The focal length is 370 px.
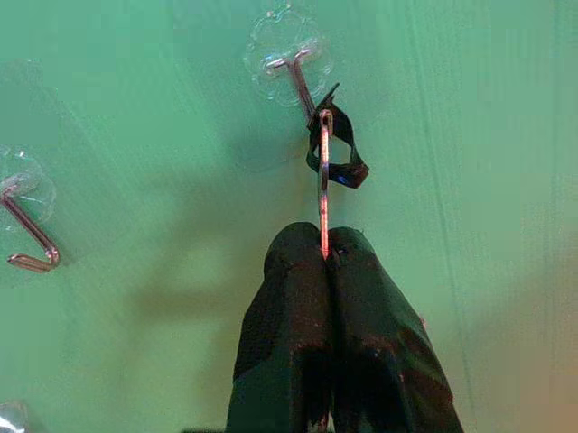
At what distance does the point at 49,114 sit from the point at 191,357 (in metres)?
0.098

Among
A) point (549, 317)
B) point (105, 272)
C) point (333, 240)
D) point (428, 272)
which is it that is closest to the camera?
point (333, 240)

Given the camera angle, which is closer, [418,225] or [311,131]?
[311,131]

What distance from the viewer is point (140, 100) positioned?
0.334 ft

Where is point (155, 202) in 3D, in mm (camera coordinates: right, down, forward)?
(-43, -4, 116)

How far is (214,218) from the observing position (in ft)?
0.396

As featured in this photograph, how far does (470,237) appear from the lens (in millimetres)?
144

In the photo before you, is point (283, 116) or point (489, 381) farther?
point (489, 381)

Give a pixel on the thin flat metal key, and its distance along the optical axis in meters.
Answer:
(324, 212), 0.104 meters

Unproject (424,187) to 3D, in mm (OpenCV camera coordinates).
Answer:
(47, -10, 129)

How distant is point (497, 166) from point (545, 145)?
1.9 centimetres

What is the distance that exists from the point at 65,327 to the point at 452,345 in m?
0.161

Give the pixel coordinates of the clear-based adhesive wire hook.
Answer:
[302,86]

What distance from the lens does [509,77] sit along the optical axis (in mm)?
119

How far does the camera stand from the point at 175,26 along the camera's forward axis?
96 millimetres

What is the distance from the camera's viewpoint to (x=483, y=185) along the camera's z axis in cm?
13.4

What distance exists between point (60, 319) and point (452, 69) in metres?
0.156

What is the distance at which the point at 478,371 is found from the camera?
0.181m

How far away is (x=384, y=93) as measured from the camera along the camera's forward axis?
0.113m
